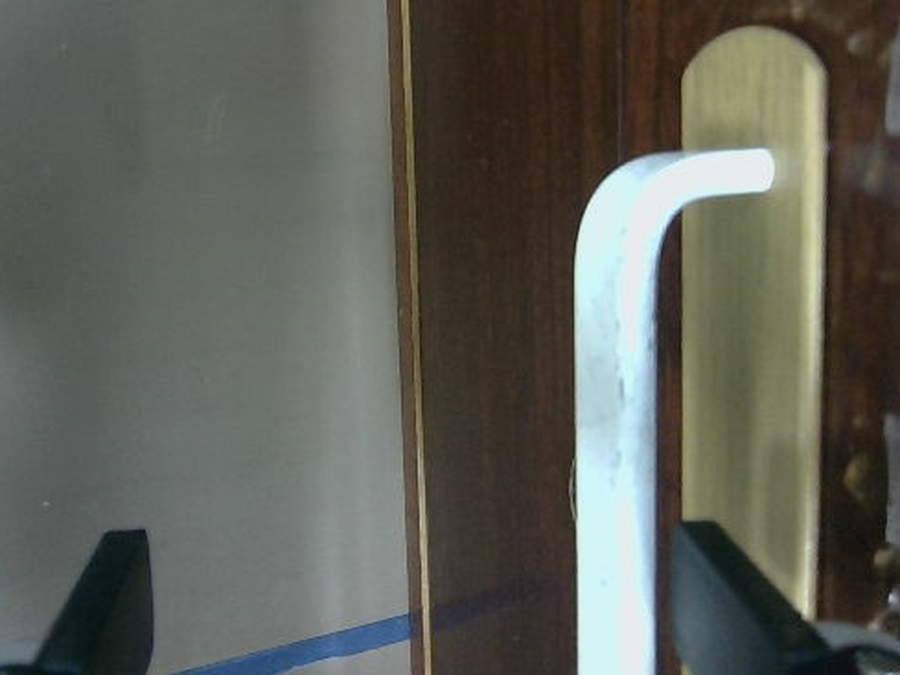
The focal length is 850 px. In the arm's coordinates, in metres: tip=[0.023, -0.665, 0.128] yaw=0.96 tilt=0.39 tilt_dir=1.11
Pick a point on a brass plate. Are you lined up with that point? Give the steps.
Brass plate: pixel (751, 87)
Spot straight below the gripper: (231, 396)
Offset right in the image ≈ 0.053 m
Offset up in the image ≈ 0.083 m
Image right, in the arm's axes = (cos(yaw), sin(yaw)) = (cos(0.96), sin(0.96)) = (0.574, 0.819)
Image up, in the arm's axes = (-sin(yaw), cos(yaw)) = (-0.819, 0.574)
Move = offset right × image right + offset up × image up = 0.053 × (0.574, 0.819) + 0.083 × (-0.819, 0.574) = (-0.038, 0.091) m
Target = tip + move = (0.023, -0.665) + (-0.038, 0.091) = (-0.015, -0.574) m
Length of the move = √((-0.038)² + 0.091²) = 0.099 m
Lined up (within 0.02 m)? 0.099 ≥ 0.02, so no
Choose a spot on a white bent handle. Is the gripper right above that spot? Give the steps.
White bent handle: pixel (634, 206)
Spot straight below the gripper: (231, 396)
Offset right in the image ≈ 0.026 m
Offset up in the image ≈ 0.064 m
Image right, in the arm's axes = (cos(yaw), sin(yaw)) = (cos(0.96), sin(0.96)) = (0.574, 0.819)
Image up, in the arm's axes = (-sin(yaw), cos(yaw)) = (-0.819, 0.574)
Move = offset right × image right + offset up × image up = 0.026 × (0.574, 0.819) + 0.064 × (-0.819, 0.574) = (-0.037, 0.058) m
Target = tip + move = (0.023, -0.665) + (-0.037, 0.058) = (-0.014, -0.607) m
Length of the move = √((-0.037)² + 0.058²) = 0.069 m
Lined up (within 0.02 m)? 0.069 ≥ 0.02, so no
